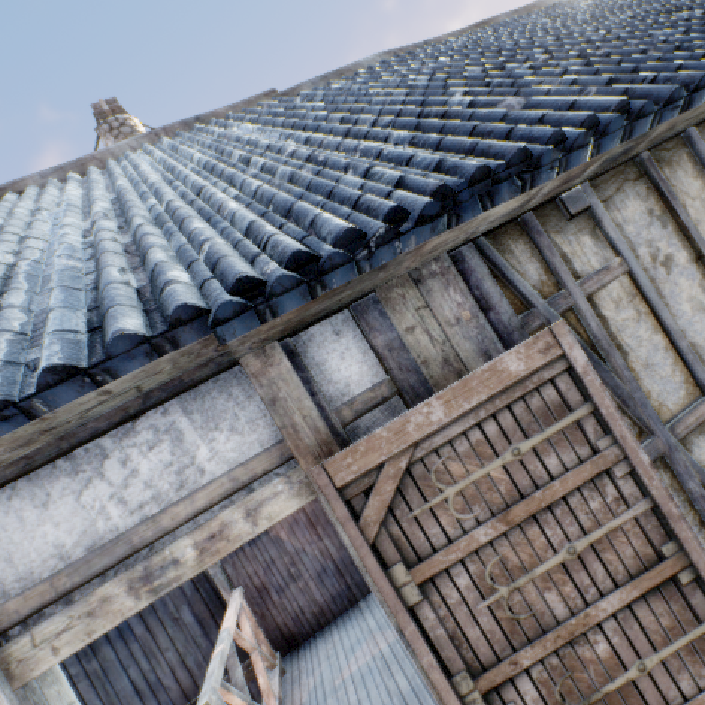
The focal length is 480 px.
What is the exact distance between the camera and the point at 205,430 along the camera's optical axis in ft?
6.69

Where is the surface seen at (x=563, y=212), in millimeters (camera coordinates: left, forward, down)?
(-1146, 2490, -754)

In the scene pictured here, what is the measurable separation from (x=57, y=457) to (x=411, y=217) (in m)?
1.60

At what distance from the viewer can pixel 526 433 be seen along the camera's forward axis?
1862mm

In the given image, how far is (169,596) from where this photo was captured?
6.98m

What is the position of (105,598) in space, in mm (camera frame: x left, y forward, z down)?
(902, 1850, 910)

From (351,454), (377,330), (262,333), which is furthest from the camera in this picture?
(377,330)

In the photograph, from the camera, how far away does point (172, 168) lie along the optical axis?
139 inches

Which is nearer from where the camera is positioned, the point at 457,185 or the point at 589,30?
the point at 457,185

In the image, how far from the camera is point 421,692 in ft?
13.4

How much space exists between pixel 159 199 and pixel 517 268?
6.75ft

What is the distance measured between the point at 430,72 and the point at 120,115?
22.0 feet

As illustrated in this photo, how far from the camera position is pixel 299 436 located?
79.6 inches

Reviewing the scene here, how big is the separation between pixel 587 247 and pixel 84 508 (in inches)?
103

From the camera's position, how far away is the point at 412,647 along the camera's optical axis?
1.85m

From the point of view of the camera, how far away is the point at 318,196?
82.3 inches

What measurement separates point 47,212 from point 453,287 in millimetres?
2965

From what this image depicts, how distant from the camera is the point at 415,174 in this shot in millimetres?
1950

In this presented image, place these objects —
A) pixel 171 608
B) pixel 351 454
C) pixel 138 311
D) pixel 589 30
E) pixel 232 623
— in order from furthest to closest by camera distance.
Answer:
1. pixel 171 608
2. pixel 232 623
3. pixel 589 30
4. pixel 351 454
5. pixel 138 311

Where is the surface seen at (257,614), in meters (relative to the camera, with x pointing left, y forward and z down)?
(1.28, 6.71, 3.63)

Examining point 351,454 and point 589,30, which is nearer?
point 351,454

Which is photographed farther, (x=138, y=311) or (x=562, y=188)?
(x=562, y=188)

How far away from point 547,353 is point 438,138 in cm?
109
